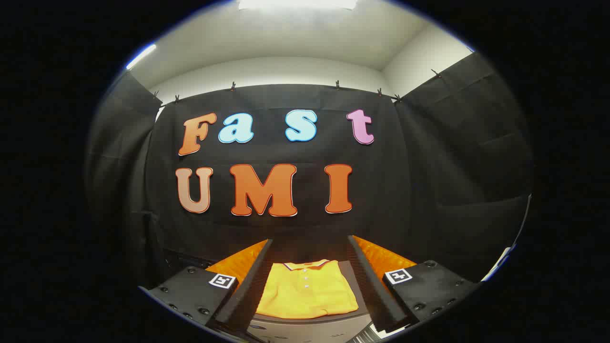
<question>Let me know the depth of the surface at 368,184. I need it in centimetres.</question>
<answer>97.1 centimetres</answer>
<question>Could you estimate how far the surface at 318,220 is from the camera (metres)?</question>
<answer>0.881 metres</answer>
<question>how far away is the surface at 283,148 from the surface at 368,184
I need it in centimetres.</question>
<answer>60.3 centimetres</answer>
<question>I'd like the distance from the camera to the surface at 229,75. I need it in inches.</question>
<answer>42.0 inches</answer>
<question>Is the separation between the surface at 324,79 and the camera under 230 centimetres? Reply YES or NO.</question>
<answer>YES</answer>
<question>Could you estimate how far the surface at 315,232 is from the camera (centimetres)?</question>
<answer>86.6 centimetres</answer>
